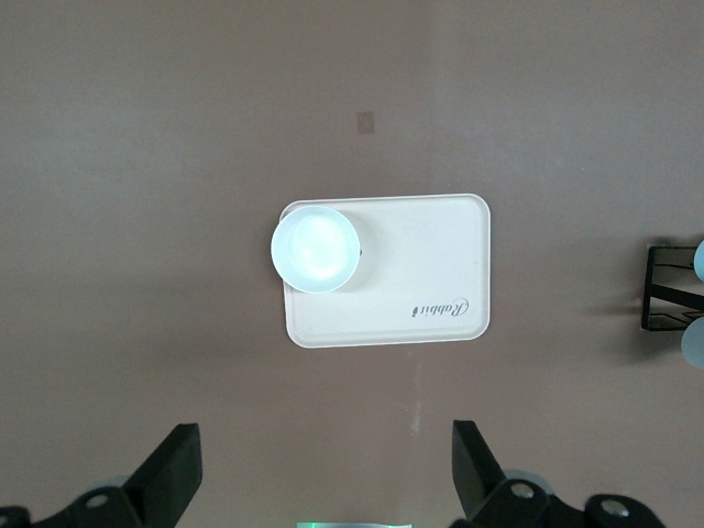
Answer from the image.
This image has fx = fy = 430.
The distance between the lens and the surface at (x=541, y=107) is 23.8 inches.
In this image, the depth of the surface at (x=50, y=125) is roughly 23.4 inches.
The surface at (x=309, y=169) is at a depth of 24.1 inches.
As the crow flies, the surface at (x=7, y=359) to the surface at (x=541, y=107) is 34.5 inches.
